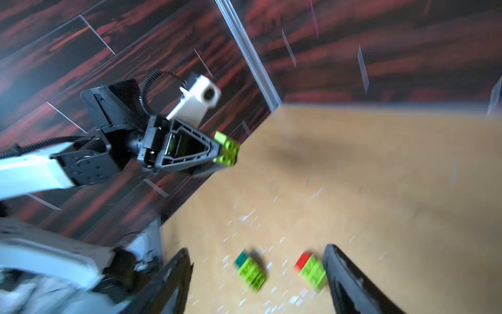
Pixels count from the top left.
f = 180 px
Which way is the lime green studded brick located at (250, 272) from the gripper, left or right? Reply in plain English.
I'd say left.

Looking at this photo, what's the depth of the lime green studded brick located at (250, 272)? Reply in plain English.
Depth: 34.5cm.

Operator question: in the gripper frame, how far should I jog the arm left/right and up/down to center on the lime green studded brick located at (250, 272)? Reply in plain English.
Shift 1.0cm left and 25.8cm down.

